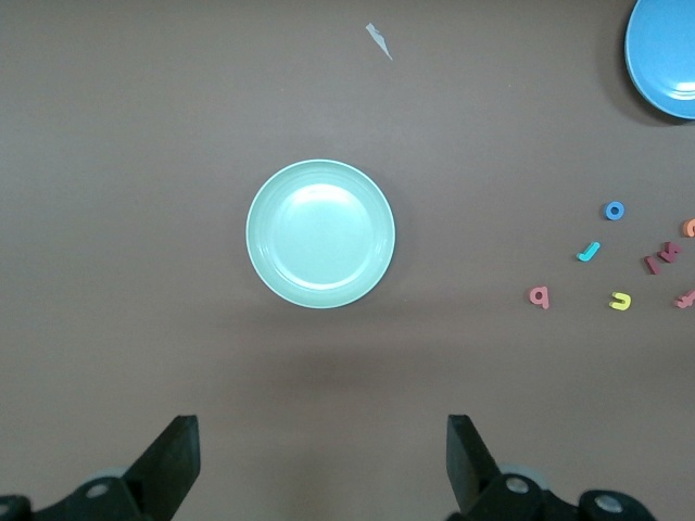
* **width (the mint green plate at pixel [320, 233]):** 19.6 centimeters
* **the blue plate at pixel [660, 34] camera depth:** 53.8 centimeters
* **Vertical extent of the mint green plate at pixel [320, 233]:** 2.0 centimeters
